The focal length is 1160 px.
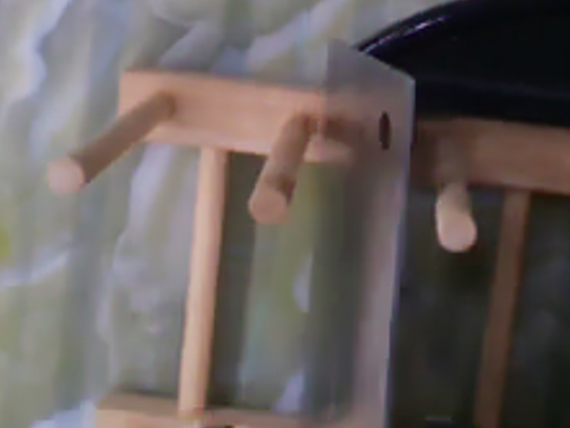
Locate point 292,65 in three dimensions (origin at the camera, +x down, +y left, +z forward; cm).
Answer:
(-4.6, -0.2, 35.7)

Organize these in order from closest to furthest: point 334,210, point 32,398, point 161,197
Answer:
1. point 334,210
2. point 161,197
3. point 32,398

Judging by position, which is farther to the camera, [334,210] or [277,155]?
[334,210]

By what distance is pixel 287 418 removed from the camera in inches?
15.23

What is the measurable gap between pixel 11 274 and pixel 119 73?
77mm

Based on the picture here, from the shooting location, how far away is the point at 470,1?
0.333 metres

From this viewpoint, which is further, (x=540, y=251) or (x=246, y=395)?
(x=246, y=395)

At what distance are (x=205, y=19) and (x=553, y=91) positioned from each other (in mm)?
108

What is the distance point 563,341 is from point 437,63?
102mm

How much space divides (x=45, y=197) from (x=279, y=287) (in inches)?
3.16

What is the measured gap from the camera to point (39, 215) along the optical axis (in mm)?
380

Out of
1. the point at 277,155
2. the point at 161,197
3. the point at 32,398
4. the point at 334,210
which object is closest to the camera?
the point at 277,155

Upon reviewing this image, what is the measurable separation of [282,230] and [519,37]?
9.7 centimetres

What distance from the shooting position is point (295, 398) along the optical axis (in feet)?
1.268

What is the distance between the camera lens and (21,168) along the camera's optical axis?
0.376 meters

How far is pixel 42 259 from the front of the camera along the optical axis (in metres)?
0.384

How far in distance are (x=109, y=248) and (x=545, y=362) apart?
0.144m

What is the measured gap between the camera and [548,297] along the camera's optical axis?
0.367m

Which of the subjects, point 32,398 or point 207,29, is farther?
point 32,398

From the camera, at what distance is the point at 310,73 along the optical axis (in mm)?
357

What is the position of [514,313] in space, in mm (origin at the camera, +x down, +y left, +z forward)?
(31, -72, 367)

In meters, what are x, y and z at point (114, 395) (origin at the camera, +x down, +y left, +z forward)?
(0.059, 0.056, 0.393)

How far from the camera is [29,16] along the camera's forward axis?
14.24 inches
